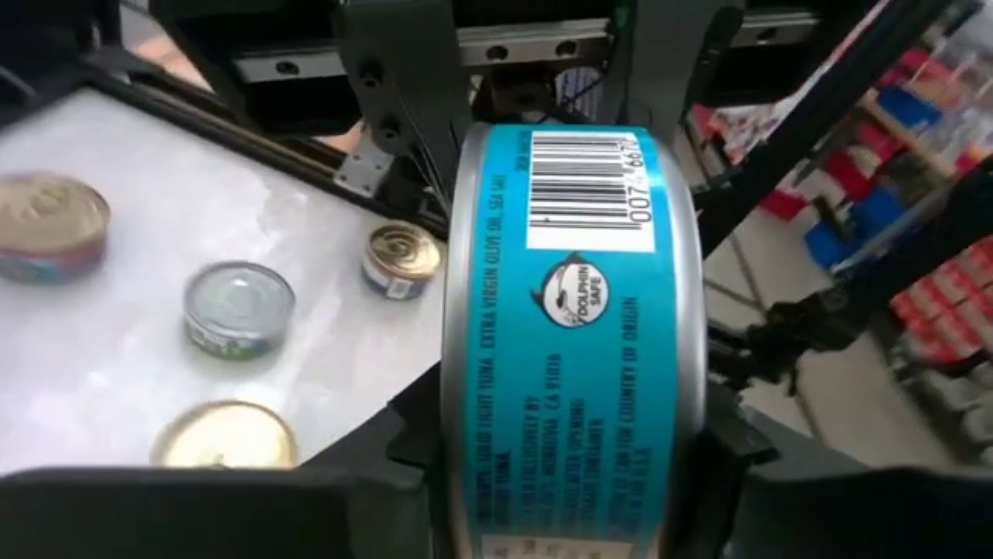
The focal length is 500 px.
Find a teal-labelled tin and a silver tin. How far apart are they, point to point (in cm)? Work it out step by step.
Teal-labelled tin: pixel (574, 362), depth ≈ 6.5 cm
Silver tin: pixel (688, 261), depth ≈ 6.8 cm
Gap across the image ≈ 2.1 cm
Depth gap = 6.8 - 6.5 = 0.3 cm
Total distance = √(gap across the image² + depth gap²) = √(2.1² + 0.3²) = 2.1 cm
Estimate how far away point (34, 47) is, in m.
0.98
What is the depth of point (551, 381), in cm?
6.5
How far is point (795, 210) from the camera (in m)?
4.51
